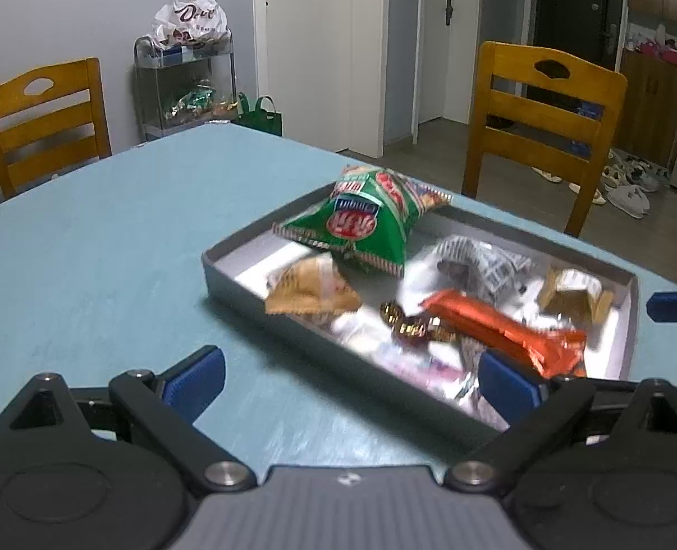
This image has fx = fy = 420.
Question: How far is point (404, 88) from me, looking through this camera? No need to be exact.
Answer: approx. 249 cm

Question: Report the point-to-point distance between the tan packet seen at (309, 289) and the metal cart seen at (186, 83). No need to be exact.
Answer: approx. 142 cm

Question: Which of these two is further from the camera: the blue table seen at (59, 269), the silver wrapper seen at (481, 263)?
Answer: the blue table

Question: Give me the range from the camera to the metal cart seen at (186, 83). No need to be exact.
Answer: approx. 136 cm

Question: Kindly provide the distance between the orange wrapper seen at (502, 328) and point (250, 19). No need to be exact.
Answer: approx. 176 cm

